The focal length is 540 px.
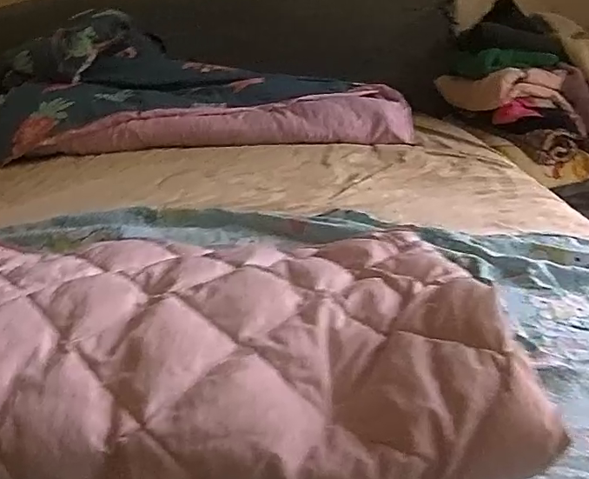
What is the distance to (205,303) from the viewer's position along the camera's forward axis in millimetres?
323

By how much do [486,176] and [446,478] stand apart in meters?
0.969

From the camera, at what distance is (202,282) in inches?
14.25

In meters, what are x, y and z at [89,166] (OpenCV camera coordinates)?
(-0.496, -0.196, 1.250)

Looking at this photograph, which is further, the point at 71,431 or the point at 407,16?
the point at 407,16

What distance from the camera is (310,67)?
205.0 cm

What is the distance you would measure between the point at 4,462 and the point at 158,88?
1.476 meters

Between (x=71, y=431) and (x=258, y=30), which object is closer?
(x=71, y=431)

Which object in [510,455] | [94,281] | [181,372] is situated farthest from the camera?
[94,281]

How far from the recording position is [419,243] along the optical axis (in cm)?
46.1

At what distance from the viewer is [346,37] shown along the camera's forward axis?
2.043m

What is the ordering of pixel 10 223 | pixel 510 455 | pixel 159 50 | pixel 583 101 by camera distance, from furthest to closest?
pixel 159 50 → pixel 583 101 → pixel 10 223 → pixel 510 455

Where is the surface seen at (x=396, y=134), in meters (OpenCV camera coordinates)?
(0.278, -0.290, 1.415)

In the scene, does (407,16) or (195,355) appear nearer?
(195,355)

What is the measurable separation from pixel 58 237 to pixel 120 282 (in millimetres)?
387

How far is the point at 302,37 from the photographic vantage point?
2.037 m

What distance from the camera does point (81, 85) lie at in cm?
152.1

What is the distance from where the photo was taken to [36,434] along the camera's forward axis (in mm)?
231

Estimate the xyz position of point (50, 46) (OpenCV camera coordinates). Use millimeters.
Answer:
(-752, -666, 1534)

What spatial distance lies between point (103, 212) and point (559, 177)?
4.680 feet

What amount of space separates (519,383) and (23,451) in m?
0.251

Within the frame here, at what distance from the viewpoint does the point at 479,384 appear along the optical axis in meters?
0.244

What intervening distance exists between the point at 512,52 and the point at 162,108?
1.204 m
